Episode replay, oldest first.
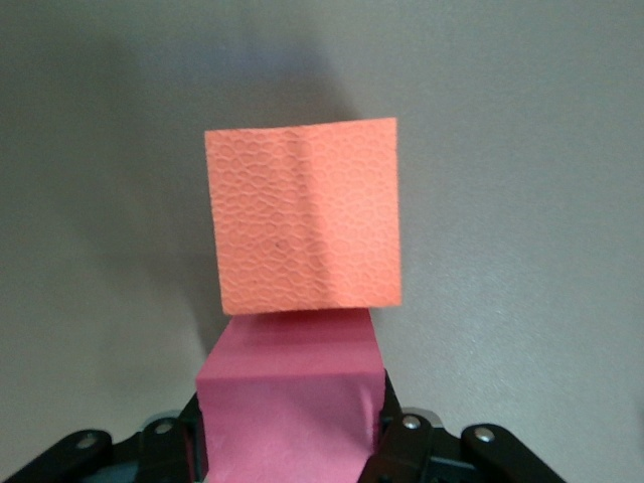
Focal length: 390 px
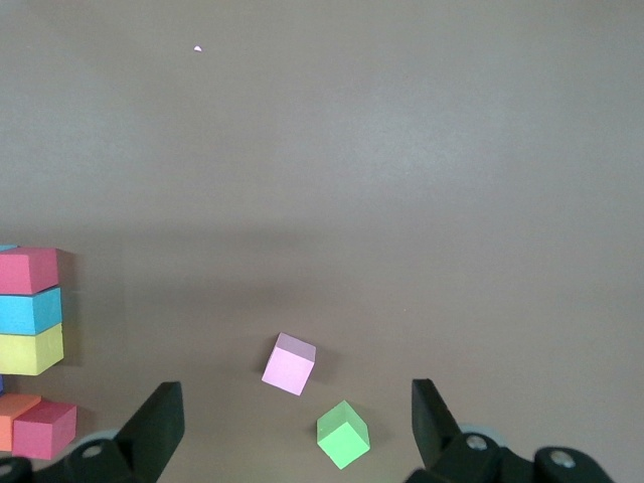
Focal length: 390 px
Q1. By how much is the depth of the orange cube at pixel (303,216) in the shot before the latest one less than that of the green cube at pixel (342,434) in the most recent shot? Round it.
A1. 0.47m

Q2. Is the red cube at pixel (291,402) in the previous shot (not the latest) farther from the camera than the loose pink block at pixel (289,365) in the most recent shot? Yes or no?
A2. no

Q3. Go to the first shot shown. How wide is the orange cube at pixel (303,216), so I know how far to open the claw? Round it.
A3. 0.06m

